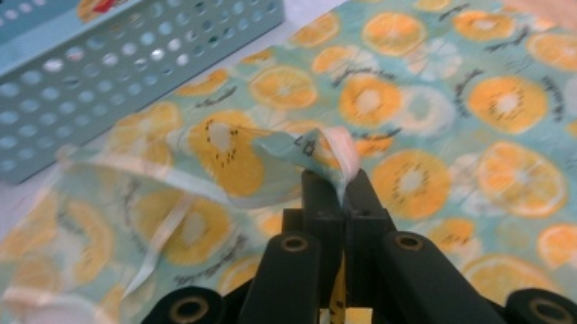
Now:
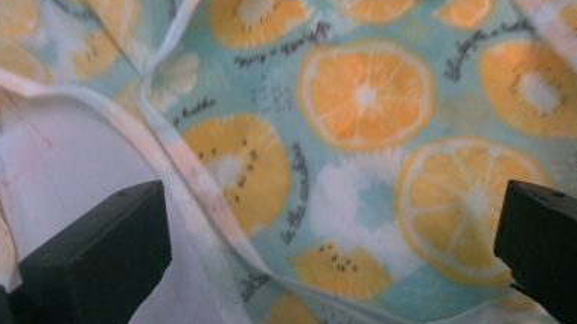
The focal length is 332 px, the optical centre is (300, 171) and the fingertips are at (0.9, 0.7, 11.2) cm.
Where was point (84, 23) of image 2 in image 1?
[81, 240]
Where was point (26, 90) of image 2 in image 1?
[40, 301]
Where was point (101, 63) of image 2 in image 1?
[92, 270]
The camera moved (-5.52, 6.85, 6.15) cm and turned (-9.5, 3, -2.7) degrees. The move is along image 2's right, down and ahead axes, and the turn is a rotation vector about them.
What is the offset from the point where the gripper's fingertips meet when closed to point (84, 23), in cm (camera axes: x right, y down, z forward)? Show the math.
Same point in image 1: (81, 240)
Lens distortion: small
With the camera's turn undone = (81, 240) rotated by (9.5, -3, 2.7) degrees = (58, 175)
Shift in y = 175 - 23 = 152 px
Pixels from centre = 175 - 171 = 4 px
Depth = (focal length * move down - pixels from centre * move ahead) / shift = (332 * 6.85 - 4 * 6.15) / 152 = (2274.2 - 24.6) / 152 = 2249.6 / 152 = 14.8 cm
Right of the camera ~ -9.8 cm
Down from the camera ~ -6.7 cm
From the fingertips = (right, down, depth) - fingertips = (-9.8, -6.7, 14.8) - (0.9, 0.7, 11.2) = (-10.7, -7.4, 3.6) cm
Between the fingers? no
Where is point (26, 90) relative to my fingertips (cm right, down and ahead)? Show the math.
Same point in image 1: (40, 301)
Lens distortion: small
With the camera's turn undone = (40, 301) rotated by (9.5, -3, 2.7) degrees = (19, 233)
Shift in y = 233 - 90 = 143 px
Pixels from centre = 233 - 171 = 62 px
Depth = (focal length * move down - pixels from centre * move ahead) / shift = (332 * 6.85 - 62 * 6.15) / 143 = (2274.2 - 381.3) / 143 = 1892.9 / 143 = 13.2 cm
Right of the camera = (x - centre x) * depth / focal length = (26 - 300) * 13.2 / 332 = -10.9 cm
Down from the camera = (y - centre y) * depth / focal length = (90 - 171) * 13.2 / 332 = -3.2 cm
From the fingertips = (right, down, depth) - fingertips = (-10.9, -3.2, 13.2) - (0.9, 0.7, 11.2) = (-11.8, -3.9, 2.0) cm
Between the fingers? no
